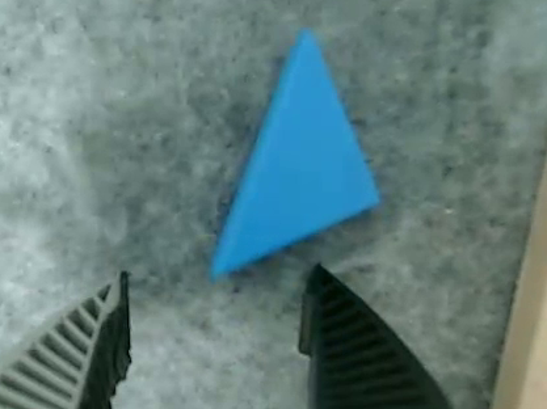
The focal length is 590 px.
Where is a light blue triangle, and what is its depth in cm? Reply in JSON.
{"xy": [301, 161], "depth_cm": 10.8}
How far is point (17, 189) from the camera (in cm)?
11.5
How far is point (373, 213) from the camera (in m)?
0.119
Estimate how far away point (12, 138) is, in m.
0.112
